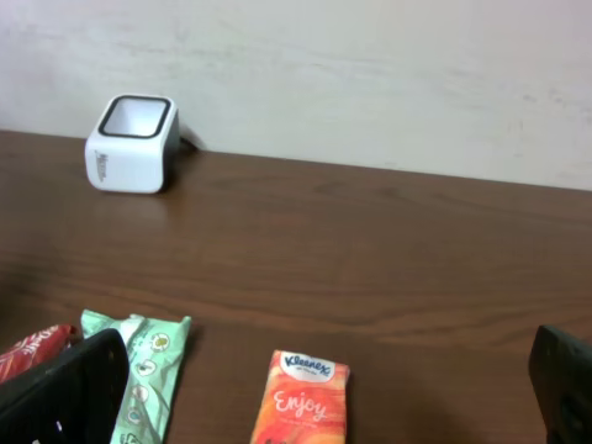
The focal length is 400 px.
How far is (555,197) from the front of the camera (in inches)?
21.86

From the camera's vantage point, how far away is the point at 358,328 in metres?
0.32

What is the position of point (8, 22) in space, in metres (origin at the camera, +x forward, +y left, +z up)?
(0.550, 0.379, 0.263)

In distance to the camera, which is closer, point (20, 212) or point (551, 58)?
point (20, 212)

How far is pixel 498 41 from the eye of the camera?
499 mm

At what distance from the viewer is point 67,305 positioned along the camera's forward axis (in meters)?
0.33

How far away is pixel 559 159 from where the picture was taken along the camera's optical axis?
0.57 metres

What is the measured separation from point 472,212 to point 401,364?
283mm

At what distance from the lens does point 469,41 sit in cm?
50.3

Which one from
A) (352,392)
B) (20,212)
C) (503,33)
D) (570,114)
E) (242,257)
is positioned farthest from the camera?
(570,114)

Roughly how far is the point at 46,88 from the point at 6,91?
0.199 feet

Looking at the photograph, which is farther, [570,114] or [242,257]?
[570,114]

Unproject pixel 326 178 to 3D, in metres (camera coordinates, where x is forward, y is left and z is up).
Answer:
(0.561, -0.043, 0.061)

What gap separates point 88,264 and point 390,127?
16.41 inches

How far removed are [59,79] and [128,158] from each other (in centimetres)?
22.5

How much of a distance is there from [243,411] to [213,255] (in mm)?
171

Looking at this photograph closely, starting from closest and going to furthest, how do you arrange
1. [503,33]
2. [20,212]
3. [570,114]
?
1. [20,212]
2. [503,33]
3. [570,114]

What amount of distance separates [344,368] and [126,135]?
372 mm

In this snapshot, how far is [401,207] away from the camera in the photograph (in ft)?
1.64

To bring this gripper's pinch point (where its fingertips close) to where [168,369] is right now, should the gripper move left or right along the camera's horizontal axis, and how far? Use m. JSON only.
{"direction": "left", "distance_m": 0.087}

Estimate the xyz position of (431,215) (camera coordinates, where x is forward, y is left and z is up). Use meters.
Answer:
(0.490, -0.169, 0.008)

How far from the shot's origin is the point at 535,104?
20.97 inches

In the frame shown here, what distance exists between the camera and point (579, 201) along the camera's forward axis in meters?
0.55

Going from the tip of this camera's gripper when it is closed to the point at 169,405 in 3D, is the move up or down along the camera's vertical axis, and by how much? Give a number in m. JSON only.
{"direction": "down", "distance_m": 0.077}

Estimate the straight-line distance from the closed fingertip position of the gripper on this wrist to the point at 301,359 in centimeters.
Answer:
16.8

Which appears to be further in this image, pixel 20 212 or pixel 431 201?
pixel 431 201

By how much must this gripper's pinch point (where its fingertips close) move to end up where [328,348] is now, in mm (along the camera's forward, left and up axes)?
(210, -19, -62)
